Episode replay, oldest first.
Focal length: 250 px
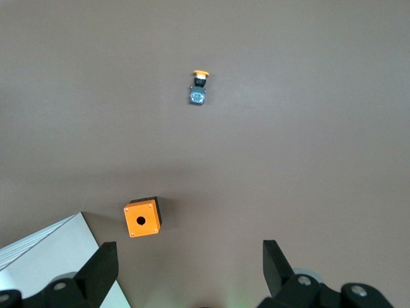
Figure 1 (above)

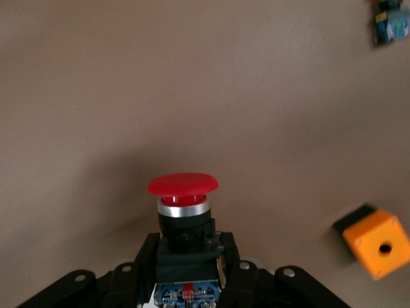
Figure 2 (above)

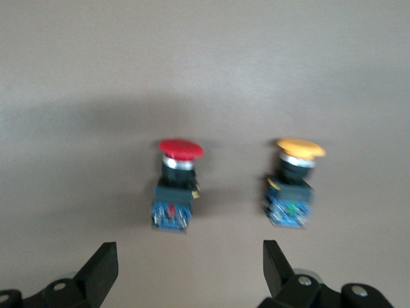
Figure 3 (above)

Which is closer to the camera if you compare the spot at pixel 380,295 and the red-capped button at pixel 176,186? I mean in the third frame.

the spot at pixel 380,295

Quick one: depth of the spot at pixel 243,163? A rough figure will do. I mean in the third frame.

0.24m

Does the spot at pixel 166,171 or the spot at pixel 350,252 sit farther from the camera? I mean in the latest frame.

the spot at pixel 350,252

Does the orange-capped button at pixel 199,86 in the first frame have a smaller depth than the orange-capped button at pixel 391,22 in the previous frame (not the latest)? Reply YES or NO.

NO

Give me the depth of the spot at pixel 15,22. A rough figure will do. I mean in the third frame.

0.20m

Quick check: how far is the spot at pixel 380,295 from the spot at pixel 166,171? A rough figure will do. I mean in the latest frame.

0.16m

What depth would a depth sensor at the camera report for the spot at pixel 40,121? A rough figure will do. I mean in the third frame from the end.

0.63m

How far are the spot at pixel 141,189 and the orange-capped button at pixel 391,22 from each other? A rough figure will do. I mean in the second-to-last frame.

0.45m

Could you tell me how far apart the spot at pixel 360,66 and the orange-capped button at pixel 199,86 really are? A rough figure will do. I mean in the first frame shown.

0.42m

